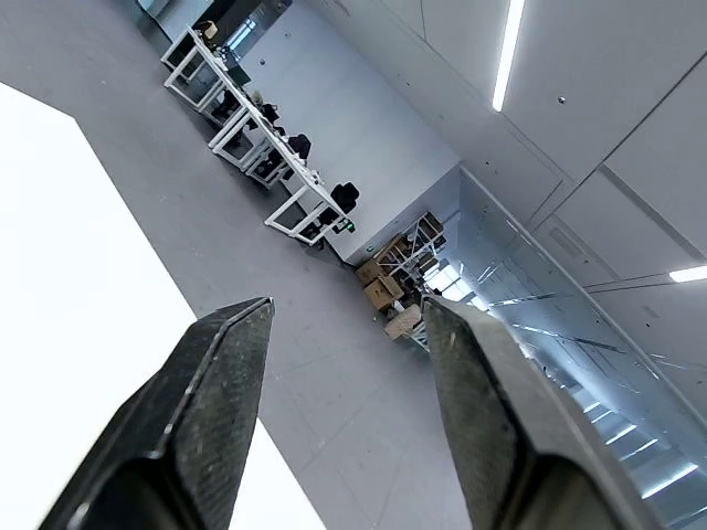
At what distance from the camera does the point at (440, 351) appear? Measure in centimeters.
The point at (440, 351) sits about 7.8 centimeters away.

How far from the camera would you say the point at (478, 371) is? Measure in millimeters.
Around 63 millimeters.

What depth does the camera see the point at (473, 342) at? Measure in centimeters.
The camera is 6.5 centimeters from the point at (473, 342).

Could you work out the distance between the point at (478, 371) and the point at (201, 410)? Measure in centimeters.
Approximately 5.2 centimeters.

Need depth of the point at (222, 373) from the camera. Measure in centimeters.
It's 6.9 centimeters away.

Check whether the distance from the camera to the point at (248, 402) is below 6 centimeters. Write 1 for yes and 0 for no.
0

